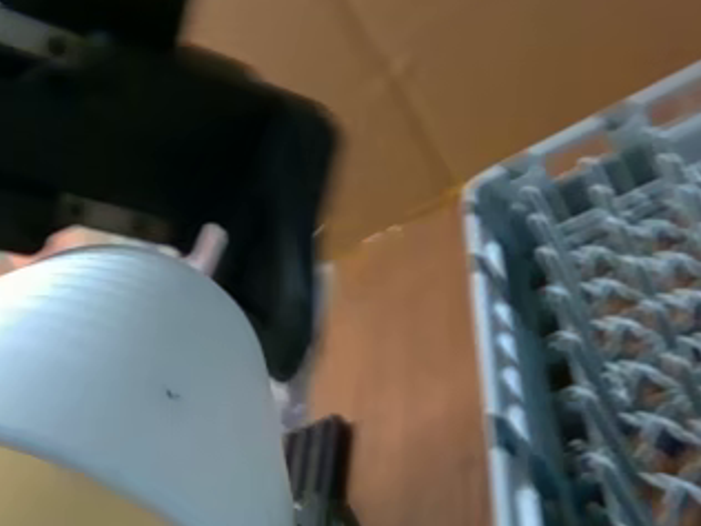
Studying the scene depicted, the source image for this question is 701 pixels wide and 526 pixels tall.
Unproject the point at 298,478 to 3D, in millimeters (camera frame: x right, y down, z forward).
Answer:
(-47, 192, 632)

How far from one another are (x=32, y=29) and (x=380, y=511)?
494 millimetres

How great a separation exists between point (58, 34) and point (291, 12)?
0.709 metres

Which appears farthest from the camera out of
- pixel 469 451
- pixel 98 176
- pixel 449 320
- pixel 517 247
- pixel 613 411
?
pixel 449 320

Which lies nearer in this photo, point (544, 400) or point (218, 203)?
point (218, 203)

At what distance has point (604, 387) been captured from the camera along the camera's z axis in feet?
1.731

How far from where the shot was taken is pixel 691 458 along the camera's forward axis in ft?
1.505

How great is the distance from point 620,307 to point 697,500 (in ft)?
0.643

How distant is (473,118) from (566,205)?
22.7 centimetres

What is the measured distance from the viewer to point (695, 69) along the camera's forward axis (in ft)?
2.138

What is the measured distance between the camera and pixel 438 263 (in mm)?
833

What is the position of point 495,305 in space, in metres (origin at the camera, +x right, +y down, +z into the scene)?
(0.110, 0.033, 0.563)

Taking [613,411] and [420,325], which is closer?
[613,411]

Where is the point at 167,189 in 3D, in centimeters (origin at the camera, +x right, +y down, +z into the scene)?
(-5.0, -2.0, 19.2)

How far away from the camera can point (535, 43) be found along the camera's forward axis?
833 millimetres

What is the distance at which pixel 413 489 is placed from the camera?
1.888 feet

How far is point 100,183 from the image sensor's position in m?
0.185

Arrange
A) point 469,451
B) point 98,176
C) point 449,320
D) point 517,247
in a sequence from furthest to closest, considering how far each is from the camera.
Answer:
point 449,320, point 517,247, point 469,451, point 98,176

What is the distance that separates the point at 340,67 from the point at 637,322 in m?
0.473

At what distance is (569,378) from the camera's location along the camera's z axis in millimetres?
554

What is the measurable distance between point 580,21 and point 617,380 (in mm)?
455

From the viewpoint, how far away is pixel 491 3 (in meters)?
0.816

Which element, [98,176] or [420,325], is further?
[420,325]
